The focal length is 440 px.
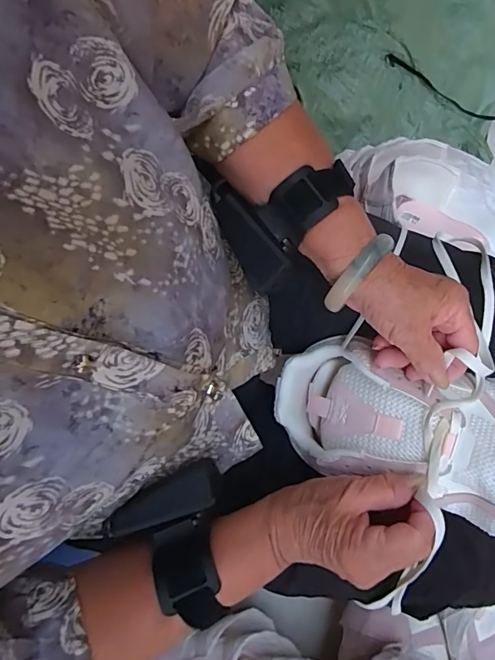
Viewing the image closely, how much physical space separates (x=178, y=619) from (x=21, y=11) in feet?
1.056

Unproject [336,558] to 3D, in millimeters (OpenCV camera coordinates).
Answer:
(61, 141, 277)

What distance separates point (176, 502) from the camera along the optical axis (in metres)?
0.329

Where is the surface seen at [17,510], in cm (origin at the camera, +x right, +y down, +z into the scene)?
(-9.8, 8.3, 24.6)

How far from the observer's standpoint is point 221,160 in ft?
1.027

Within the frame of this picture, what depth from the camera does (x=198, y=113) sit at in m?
0.280

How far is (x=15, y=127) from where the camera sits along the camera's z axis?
0.196m

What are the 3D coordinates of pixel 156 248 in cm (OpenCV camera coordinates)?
(-4.1, -4.4, 25.1)

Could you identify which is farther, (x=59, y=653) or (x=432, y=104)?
(x=432, y=104)

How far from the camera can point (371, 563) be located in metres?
0.267

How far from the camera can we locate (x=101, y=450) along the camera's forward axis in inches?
10.28

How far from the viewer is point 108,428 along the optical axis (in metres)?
0.260

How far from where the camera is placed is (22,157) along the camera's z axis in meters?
0.203

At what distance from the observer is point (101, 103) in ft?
0.737

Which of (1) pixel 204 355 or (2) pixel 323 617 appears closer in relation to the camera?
(1) pixel 204 355

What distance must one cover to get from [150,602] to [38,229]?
0.225m

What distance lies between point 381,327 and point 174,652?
56.5cm

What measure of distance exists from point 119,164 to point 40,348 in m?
0.091

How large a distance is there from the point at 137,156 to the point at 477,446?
29.1 cm

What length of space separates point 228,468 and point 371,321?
168 millimetres
